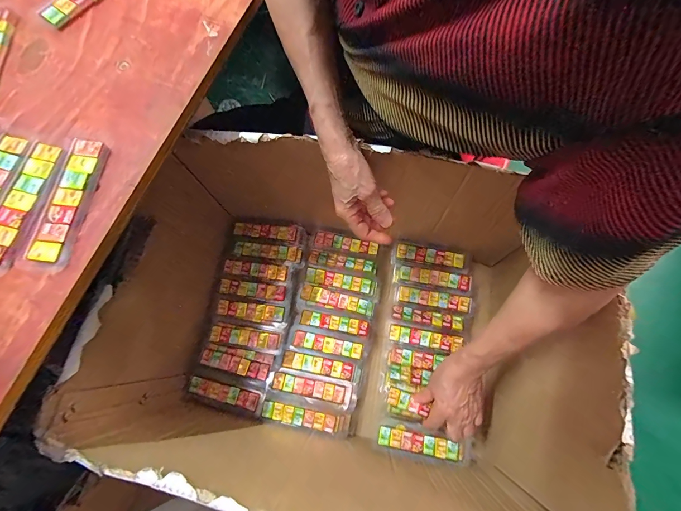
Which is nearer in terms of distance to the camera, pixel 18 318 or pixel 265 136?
pixel 18 318

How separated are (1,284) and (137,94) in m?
0.21

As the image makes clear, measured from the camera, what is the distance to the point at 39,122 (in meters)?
0.33

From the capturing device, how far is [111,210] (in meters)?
0.29

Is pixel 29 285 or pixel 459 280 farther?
pixel 459 280

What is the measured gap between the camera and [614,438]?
283 millimetres

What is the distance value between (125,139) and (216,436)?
371mm

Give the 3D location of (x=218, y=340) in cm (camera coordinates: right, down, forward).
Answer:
(-21.3, 14.8, 56.1)

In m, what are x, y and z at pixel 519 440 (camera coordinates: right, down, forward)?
(0.242, 0.250, 0.433)

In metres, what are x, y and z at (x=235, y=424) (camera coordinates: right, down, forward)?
(-0.164, 0.265, 0.503)

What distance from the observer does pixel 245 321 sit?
0.57 meters

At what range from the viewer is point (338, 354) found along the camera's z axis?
1.837 ft

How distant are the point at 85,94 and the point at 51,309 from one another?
0.23 m

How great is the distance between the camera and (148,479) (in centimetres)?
28.5

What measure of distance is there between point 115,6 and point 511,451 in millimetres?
755

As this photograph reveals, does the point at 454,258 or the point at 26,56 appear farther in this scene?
the point at 454,258

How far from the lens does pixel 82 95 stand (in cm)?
33.5

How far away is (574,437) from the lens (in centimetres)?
33.7

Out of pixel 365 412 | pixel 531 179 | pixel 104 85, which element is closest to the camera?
pixel 531 179

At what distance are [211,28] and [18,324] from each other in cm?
34.4

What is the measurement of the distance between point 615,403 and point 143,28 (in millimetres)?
611

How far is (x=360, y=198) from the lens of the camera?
351 mm

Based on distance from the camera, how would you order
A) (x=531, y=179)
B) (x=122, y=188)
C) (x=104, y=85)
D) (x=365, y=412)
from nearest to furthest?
(x=531, y=179), (x=122, y=188), (x=104, y=85), (x=365, y=412)
